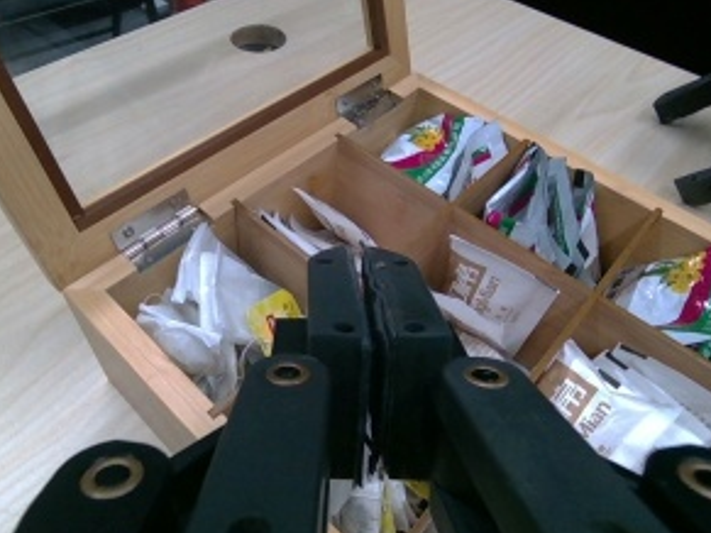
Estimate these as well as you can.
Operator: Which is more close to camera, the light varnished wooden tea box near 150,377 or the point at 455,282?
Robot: The light varnished wooden tea box near 150,377.
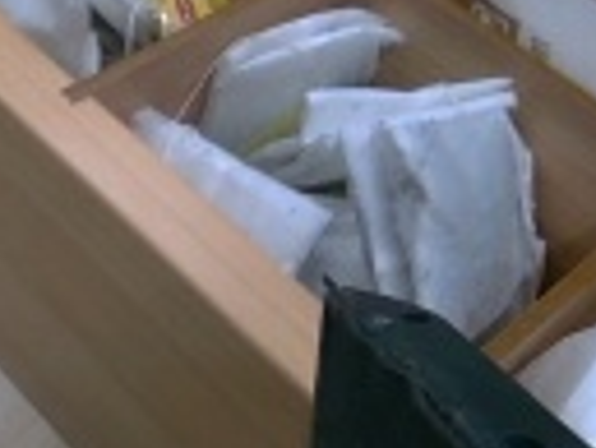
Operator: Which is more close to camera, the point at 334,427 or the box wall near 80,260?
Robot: The point at 334,427.
